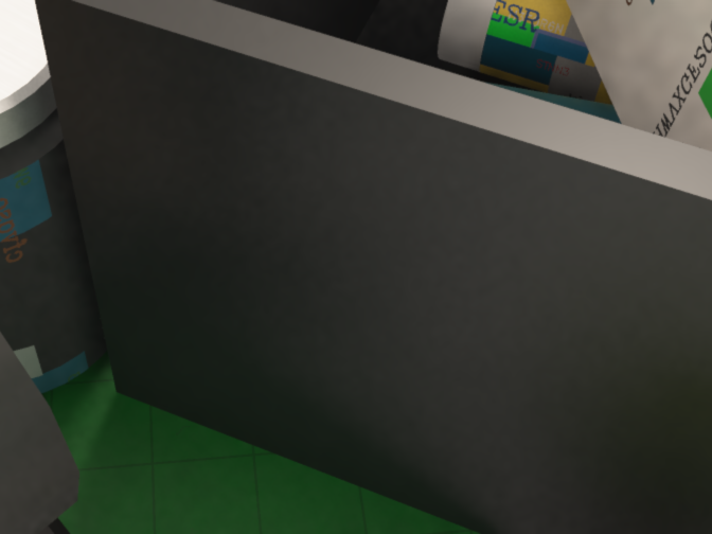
<question>Can you tell how far the surface at (494,229) is from the camera? I need it in millimetres. Number only.</question>
<answer>251</answer>
<question>Less than 900 mm between the lens and the surface at (94,366)?</question>
<answer>Yep.</answer>
<question>Estimate the distance that separates the surface at (94,366) and the surface at (577,3). I need it in millimetres. Number only.</question>
<answer>195</answer>
<question>Between the surface at (144,482) and the surface at (252,345), how far is it? I need it in millimetres. Number only.</question>
<answer>70</answer>
<question>Give me the depth of the surface at (144,482). I need it in millimetres. Number only.</question>
<answer>365</answer>
<question>Along the viewing direction, how far away is the surface at (246,399)? I need it in millimetres. Number only.</question>
<answer>353</answer>
<question>How far is the surface at (252,345) from where the picture was taken? I need it in millimetres. Number only.</question>
<answer>327</answer>
